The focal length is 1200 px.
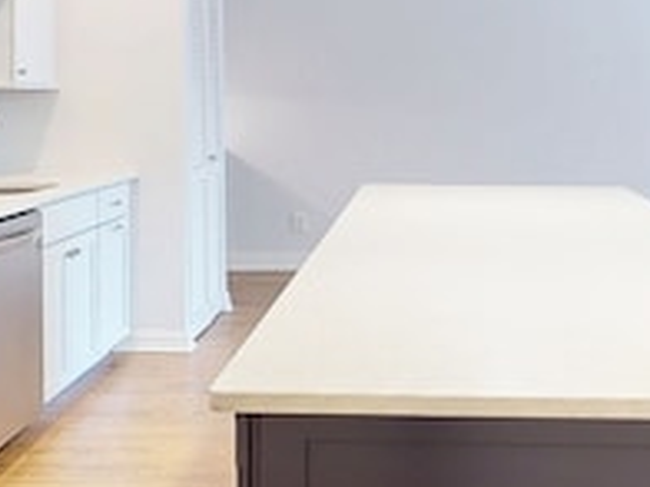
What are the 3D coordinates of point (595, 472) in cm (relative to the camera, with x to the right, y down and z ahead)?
(34, 29, 148)

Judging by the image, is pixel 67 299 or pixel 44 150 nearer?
pixel 67 299

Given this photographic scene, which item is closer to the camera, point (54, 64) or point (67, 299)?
point (67, 299)

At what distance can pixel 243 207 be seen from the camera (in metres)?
8.59

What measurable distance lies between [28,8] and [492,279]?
370 centimetres

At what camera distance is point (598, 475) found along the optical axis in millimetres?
1480

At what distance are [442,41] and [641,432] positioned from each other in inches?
275

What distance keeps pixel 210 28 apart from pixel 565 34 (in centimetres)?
278

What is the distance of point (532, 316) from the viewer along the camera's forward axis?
1.90 metres

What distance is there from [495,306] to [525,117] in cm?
641

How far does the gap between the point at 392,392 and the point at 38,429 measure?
137 inches

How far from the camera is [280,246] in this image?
28.1ft

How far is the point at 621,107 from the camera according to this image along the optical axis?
8.13m

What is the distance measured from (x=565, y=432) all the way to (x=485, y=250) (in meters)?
1.24

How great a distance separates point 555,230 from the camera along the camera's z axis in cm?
310

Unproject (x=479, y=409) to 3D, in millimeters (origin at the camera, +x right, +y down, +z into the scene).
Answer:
(185, 197, 1423)

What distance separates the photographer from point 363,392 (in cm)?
145

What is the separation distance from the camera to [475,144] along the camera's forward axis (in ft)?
27.2

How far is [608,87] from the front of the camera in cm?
813

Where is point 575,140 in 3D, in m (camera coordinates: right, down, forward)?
(1.75, -0.72, 8.19)
